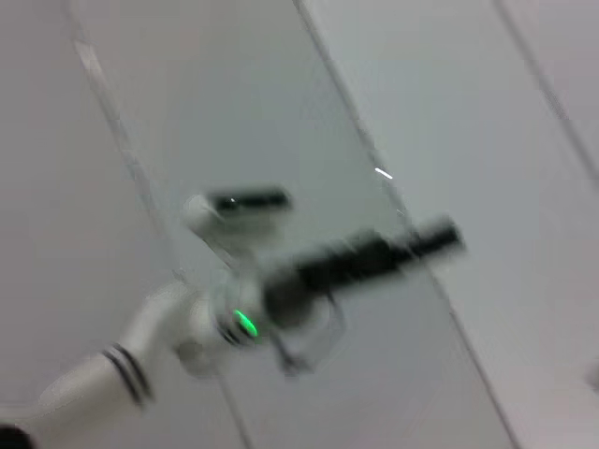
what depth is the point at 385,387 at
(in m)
0.901 metres.
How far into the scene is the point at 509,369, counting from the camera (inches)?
Maybe 33.9 inches.
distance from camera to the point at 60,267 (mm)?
I'd estimate 812 millimetres.
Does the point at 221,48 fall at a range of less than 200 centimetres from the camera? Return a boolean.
True
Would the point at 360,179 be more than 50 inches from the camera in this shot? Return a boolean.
False
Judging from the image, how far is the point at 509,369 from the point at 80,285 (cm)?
Looks like 64.2 centimetres.
